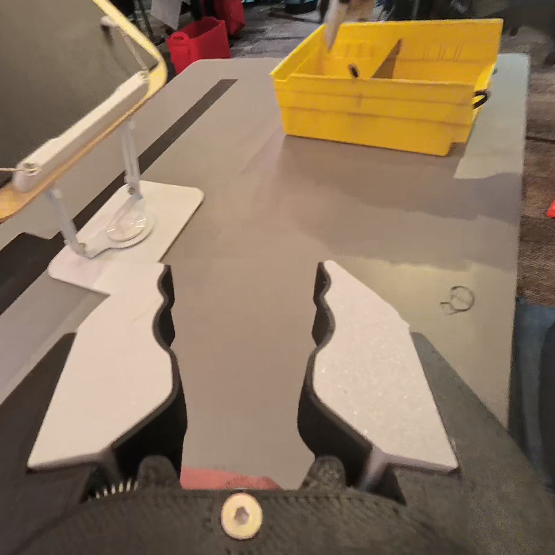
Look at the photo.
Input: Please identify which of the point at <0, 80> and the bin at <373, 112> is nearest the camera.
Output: The point at <0, 80> is nearer.
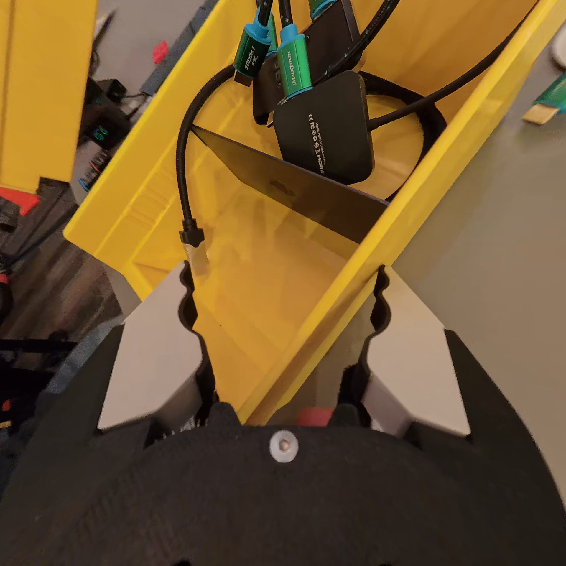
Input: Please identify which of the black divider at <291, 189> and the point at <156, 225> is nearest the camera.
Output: The black divider at <291, 189> is nearer.
